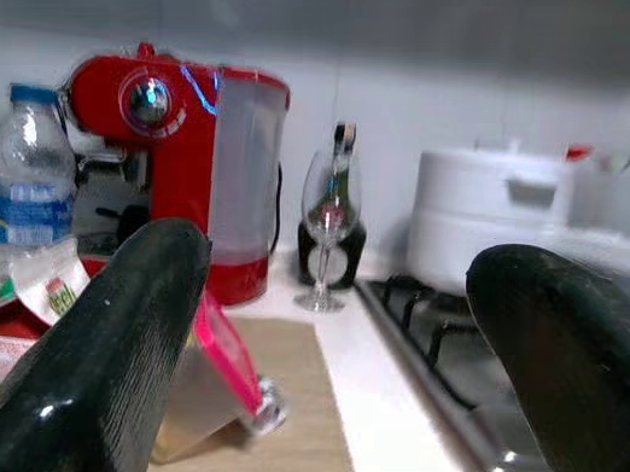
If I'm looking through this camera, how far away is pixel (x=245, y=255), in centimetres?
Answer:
57.9 centimetres from the camera.
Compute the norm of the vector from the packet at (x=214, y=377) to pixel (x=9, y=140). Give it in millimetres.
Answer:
Somewhere around 223 millimetres.
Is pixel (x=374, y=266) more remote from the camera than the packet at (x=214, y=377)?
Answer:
Yes.
